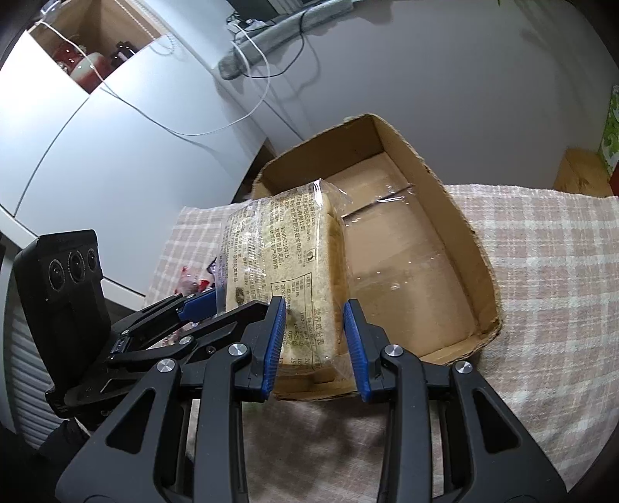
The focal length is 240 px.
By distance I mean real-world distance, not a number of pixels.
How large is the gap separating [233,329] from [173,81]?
2.163 feet

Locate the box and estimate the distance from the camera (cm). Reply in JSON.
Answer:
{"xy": [460, 221], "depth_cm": 14.0}

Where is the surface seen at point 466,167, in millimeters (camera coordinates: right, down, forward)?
(454, -223, 562)

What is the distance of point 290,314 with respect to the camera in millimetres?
113

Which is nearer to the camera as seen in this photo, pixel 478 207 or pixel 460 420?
pixel 460 420

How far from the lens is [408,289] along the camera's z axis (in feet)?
0.622

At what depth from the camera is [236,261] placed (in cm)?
14.2

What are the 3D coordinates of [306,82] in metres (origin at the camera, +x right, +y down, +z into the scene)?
(-0.011, -0.417, 0.516)

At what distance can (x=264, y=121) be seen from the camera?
68.4cm

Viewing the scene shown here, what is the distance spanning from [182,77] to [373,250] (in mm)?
655

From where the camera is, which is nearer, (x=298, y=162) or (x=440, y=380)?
(x=440, y=380)

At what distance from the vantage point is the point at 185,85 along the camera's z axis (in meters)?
0.471

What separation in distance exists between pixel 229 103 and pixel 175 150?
0.798 ft

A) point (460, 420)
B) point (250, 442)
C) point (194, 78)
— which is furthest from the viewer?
point (194, 78)

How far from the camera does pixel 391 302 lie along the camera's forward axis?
19.1cm

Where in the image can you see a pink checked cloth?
(541, 271)

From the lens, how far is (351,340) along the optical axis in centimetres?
9.0

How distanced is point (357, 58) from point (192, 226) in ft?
1.692

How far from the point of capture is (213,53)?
503mm
